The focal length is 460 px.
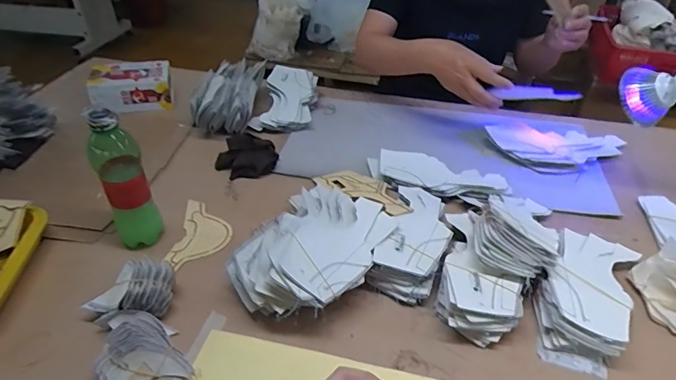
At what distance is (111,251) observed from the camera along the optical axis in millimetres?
637

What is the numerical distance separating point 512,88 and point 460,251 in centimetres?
33.9

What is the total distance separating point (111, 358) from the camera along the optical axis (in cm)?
47.6

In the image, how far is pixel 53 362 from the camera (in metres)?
0.51

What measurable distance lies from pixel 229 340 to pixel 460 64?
0.55 meters

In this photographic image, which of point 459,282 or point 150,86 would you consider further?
point 150,86

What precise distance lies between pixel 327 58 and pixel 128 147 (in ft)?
5.75

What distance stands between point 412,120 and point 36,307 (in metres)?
0.68

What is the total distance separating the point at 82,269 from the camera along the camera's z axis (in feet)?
2.02

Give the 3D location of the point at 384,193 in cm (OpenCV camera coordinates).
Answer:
(7.2, 0.5, 71.4)

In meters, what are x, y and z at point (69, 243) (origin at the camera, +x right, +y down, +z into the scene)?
(-0.387, 0.077, 0.659)

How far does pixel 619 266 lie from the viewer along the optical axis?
1.984 ft

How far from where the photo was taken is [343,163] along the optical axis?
0.87 metres

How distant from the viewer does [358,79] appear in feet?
6.98

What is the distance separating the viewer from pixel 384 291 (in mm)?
575

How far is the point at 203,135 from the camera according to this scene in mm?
840

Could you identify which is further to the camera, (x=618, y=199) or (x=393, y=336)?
(x=618, y=199)

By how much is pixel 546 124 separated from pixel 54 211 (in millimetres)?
866

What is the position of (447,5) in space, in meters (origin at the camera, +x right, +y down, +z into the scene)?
(0.217, -0.363, 0.901)

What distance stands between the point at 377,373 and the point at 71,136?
0.66 meters

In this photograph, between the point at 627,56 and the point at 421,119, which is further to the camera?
the point at 627,56

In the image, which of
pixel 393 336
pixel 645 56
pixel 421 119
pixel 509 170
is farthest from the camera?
pixel 645 56

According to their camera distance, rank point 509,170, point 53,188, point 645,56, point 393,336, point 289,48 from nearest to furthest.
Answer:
point 393,336
point 53,188
point 509,170
point 645,56
point 289,48
